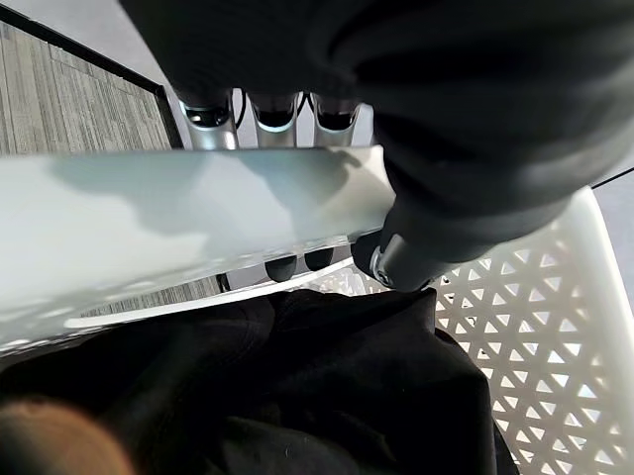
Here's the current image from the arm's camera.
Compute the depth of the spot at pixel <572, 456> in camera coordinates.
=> approx. 188 millimeters
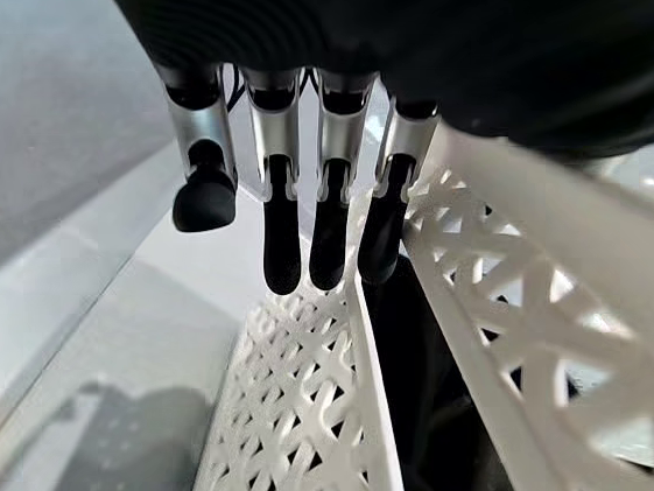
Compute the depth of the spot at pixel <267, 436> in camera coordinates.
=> approx. 130 millimeters
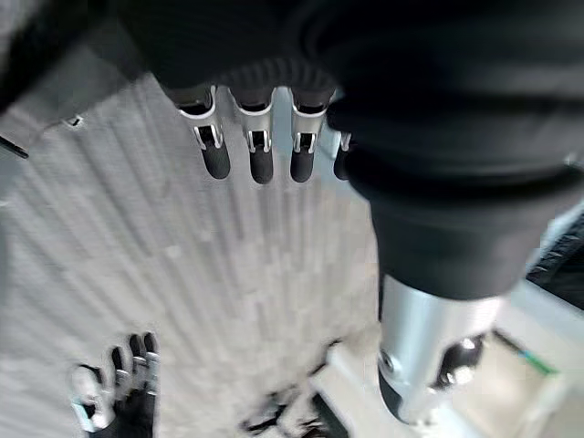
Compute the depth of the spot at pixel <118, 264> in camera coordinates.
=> approx. 779 millimeters
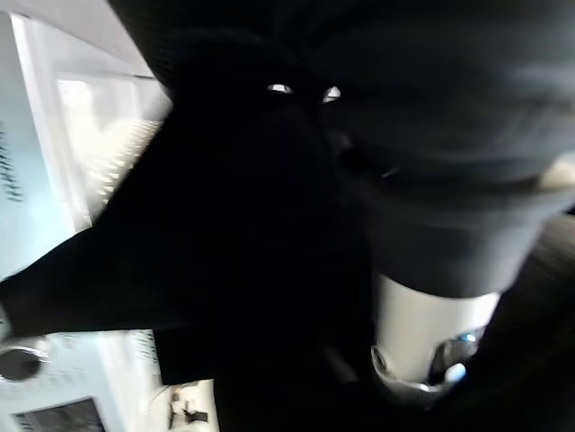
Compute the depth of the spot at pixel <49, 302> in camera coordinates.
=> approx. 133 millimeters
